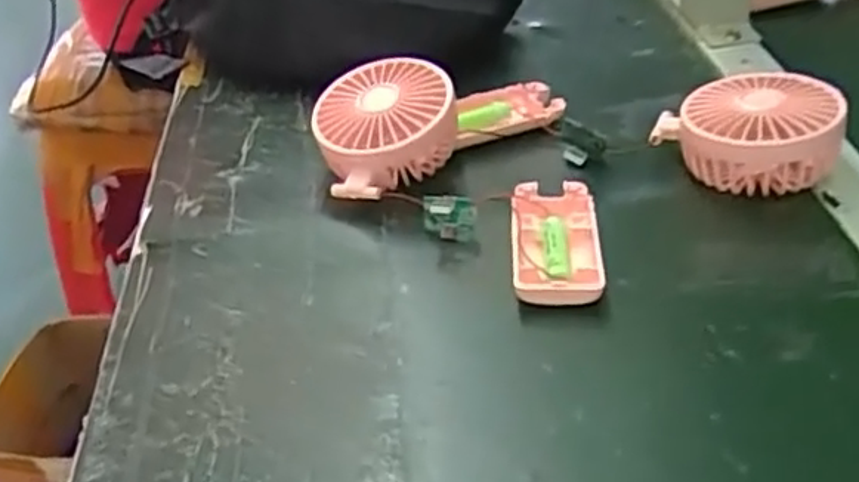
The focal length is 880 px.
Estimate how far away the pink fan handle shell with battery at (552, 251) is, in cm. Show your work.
Edges: (566, 180), (566, 306)
Real span ≈ 6.9 cm
Span in pixels = 306 − 180 = 126 px
Depth = focal length × real span ÷ span in pixels = 880 × 6.9 ÷ 126 = 48.2 cm
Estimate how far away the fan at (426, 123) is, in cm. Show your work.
Edges: (333, 196), (561, 98)
Real span ≈ 16.2 cm
Span in pixels = √((561 − 333)² + (196 − 98)²) = 248 px
Depth = focal length × real span ÷ span in pixels = 880 × 16.2 ÷ 248 = 57.5 cm
